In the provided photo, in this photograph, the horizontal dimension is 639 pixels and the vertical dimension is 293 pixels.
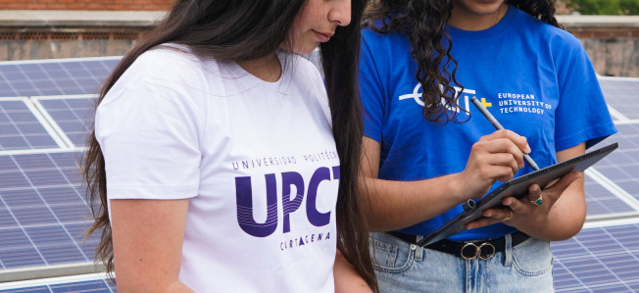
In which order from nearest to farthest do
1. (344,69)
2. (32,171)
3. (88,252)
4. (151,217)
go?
(151,217), (344,69), (88,252), (32,171)

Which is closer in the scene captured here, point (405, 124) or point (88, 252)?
point (405, 124)

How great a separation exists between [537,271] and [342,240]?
54 cm

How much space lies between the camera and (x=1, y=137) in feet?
16.6

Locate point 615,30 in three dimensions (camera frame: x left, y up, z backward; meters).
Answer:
(-3.04, 1.19, -10.44)

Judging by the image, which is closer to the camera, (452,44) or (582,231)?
(452,44)

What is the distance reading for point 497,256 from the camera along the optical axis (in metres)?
2.36

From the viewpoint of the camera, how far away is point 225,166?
1.74 m

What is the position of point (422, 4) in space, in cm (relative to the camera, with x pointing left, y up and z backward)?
(-24, 32, -236)

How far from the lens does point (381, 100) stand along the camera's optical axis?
2380 millimetres

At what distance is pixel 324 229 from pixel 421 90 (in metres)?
0.54

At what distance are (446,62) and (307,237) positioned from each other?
672mm

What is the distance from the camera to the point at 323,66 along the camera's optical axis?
6.82 ft

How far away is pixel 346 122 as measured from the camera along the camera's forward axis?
6.71 ft

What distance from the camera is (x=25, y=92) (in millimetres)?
6256

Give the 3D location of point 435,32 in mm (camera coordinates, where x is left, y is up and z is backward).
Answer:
(-262, 257, -2338)

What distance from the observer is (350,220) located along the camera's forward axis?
2.10 metres

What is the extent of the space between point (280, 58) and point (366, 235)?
17.4 inches

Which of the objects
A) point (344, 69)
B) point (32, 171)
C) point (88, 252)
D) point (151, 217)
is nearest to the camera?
point (151, 217)

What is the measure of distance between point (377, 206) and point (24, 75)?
471 centimetres

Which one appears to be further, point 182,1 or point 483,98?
point 483,98

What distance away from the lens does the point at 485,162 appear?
6.85 feet

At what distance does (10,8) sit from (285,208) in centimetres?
1634
